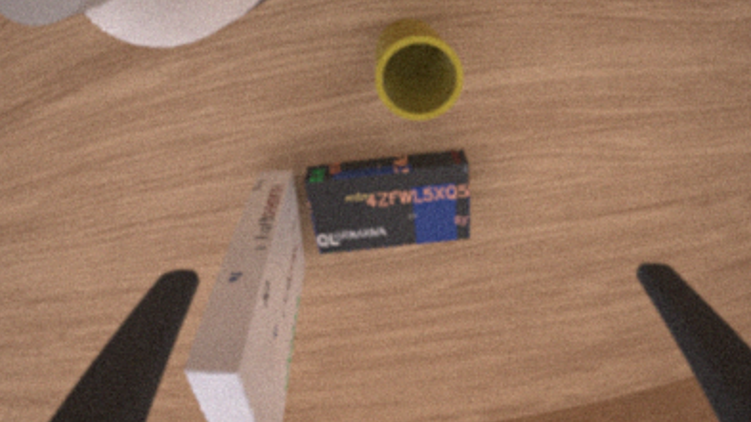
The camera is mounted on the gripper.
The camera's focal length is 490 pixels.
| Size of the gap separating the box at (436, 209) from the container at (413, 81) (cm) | 4.0 |
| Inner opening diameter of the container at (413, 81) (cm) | 3.0 |
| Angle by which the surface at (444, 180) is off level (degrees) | 0 |
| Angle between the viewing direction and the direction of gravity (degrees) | 31 |
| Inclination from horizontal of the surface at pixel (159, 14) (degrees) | 62 |
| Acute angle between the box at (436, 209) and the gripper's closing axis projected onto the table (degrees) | 6 |
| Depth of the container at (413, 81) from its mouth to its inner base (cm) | 5.3 |
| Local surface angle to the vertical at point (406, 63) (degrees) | 89 |
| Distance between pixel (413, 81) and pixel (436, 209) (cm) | 7.0 |
